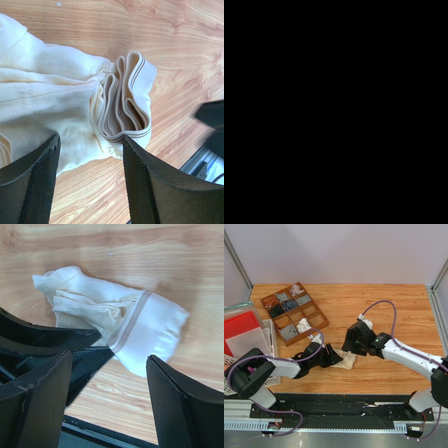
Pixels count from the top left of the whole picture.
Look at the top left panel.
The cream-beige underwear seen at [30, 102] sits 6 centimeters from the gripper's fingertips.
